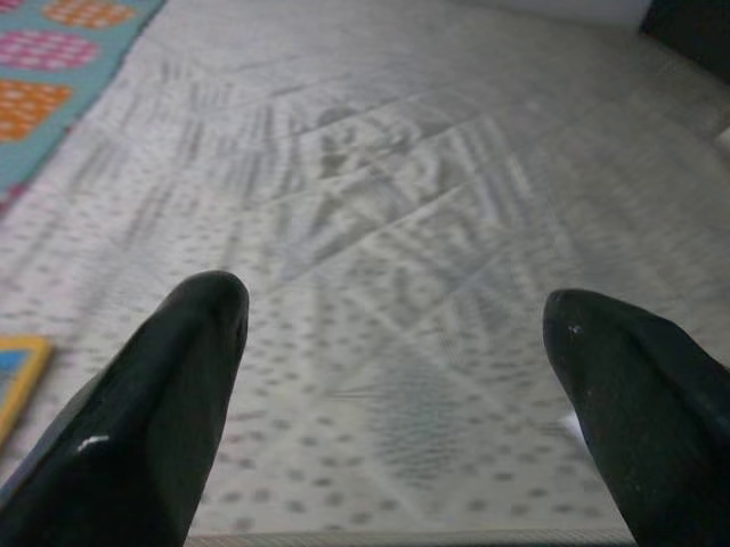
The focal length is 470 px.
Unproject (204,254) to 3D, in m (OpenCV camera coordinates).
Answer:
(-0.141, -0.018, 0.389)

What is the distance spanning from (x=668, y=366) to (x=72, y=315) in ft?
1.19

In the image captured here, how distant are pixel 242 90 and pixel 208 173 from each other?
0.21 m

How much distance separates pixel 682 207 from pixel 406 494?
0.57m

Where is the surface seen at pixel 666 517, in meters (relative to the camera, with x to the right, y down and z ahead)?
(0.041, 0.034, 0.065)

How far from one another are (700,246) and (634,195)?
10.6cm

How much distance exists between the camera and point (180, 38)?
725 mm

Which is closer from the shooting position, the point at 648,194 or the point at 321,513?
the point at 321,513

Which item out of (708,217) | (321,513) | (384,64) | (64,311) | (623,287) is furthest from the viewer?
(384,64)

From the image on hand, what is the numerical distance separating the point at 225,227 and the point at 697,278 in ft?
1.63

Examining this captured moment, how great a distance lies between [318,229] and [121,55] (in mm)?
451

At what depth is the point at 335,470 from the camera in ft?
0.91

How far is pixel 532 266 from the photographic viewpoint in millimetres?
458

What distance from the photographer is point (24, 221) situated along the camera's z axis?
381 mm

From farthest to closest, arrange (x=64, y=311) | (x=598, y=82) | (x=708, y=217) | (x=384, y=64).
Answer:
(x=598, y=82)
(x=384, y=64)
(x=708, y=217)
(x=64, y=311)

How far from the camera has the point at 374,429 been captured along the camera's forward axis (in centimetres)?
30.1

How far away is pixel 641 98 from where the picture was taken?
37.48 inches

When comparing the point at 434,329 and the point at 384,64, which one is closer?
the point at 434,329

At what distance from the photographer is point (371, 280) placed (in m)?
0.40

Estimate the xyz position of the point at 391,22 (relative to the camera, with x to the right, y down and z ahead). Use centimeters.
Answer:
(4.4, -55.3, 99.8)

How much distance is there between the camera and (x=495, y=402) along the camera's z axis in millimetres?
333

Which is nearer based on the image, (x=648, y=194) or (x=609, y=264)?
(x=609, y=264)

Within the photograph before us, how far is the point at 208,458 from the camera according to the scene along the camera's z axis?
3.18 inches
